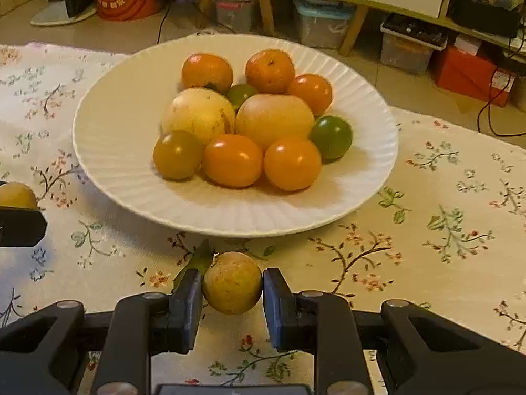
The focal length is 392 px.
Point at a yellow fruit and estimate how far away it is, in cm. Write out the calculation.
Pixel: (233, 283)
Edges: (231, 315), (233, 251)
Apparent span = √((233 - 231)² + (315 - 251)²) = 64 px
True span ≈ 2.3 cm
Distance from the camera = focal length · true span / apparent span = 392 · 2.3 / 64 = 14.1 cm
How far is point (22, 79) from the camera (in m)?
0.35
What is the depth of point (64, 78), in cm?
34.9
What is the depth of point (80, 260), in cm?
21.7
